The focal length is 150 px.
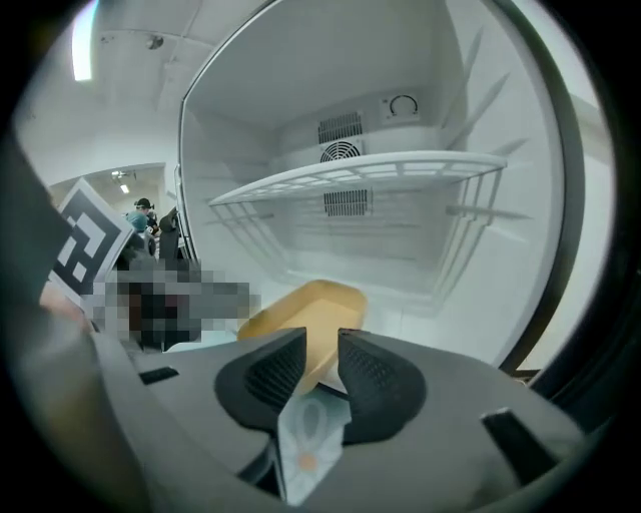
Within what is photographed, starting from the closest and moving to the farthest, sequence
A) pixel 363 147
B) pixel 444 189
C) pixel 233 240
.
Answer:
pixel 444 189, pixel 363 147, pixel 233 240

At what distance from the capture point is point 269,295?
1.270 feet

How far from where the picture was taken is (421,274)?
0.820 ft

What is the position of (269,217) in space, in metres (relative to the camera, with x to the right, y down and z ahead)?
(-0.127, -0.091, 0.354)

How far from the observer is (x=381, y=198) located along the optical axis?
24.5 centimetres

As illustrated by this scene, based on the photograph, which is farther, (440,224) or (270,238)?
(270,238)

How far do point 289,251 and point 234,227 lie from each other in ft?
0.513

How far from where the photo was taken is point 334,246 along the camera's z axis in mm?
331

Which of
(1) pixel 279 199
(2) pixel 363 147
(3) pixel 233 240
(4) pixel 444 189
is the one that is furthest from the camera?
(1) pixel 279 199

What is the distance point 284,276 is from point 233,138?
35.6 centimetres

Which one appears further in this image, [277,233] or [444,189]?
[277,233]

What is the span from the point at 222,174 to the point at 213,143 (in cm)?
6.4

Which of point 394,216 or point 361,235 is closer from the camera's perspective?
point 394,216

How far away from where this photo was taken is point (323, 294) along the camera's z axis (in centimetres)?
29.1

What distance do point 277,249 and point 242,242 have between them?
10.4 centimetres

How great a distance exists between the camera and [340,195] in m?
0.279

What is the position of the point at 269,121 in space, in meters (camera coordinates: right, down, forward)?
(-0.108, -0.278, 0.245)

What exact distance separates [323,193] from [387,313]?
0.281 meters

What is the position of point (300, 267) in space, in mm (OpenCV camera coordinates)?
(-56, 32, 400)

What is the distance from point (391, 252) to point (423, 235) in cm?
6.6

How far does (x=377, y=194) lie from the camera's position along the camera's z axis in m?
0.246

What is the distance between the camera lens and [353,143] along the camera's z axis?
0.778ft

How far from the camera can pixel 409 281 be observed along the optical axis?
267 millimetres
